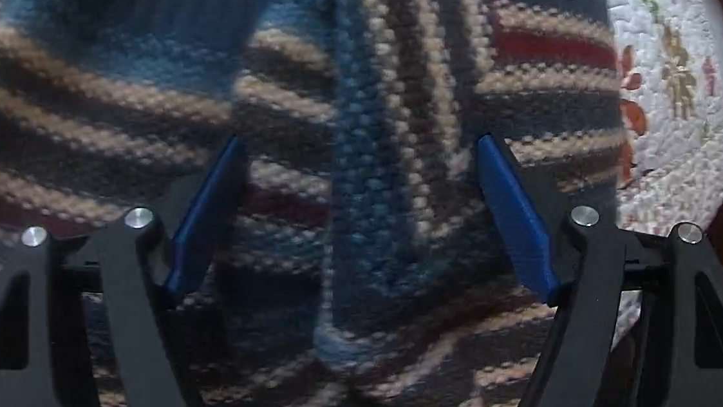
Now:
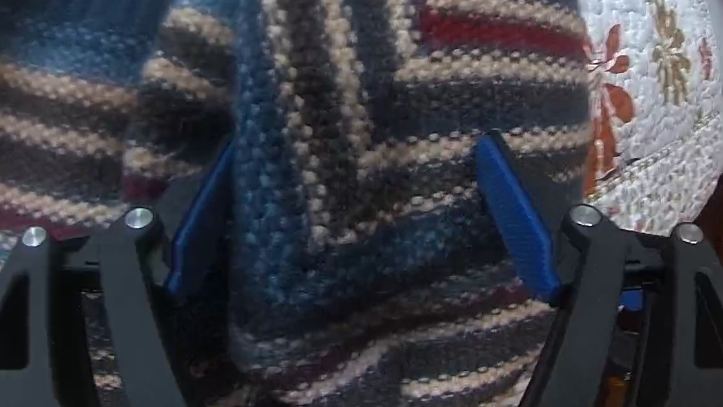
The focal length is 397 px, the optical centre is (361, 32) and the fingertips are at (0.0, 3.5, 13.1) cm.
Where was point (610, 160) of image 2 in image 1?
[628, 170]
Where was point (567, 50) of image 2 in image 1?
[608, 63]
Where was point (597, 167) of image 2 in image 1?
[616, 177]
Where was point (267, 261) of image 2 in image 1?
[373, 258]
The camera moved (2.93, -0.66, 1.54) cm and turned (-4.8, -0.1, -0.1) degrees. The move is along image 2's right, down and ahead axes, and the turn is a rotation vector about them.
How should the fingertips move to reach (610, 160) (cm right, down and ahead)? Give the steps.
Same point in image 1: (628, 170)
Lens distortion: too large to triangulate
Depth ≈ 27.3 cm
Right of the camera ≈ 20.9 cm
Down from the camera ≈ 10.8 cm
From the fingertips = (right, down, depth) − fingertips = (20.9, 10.8, 27.3) − (0.0, 3.5, 13.1) = (20.9, 7.3, 14.2) cm
Is that point where the fingertips would close? no
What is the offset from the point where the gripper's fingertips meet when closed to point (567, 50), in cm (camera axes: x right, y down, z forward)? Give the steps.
Same point in image 1: (608, 63)
Lens distortion: too large to triangulate
Depth ≈ 13.7 cm
Right of the camera ≈ 7.9 cm
Down from the camera ≈ 0.7 cm
From the fingertips = (right, down, depth) − fingertips = (7.9, 0.7, 13.7) − (0.0, 3.5, 13.1) = (7.9, -2.8, 0.6) cm
Is that point where the fingertips would close? no
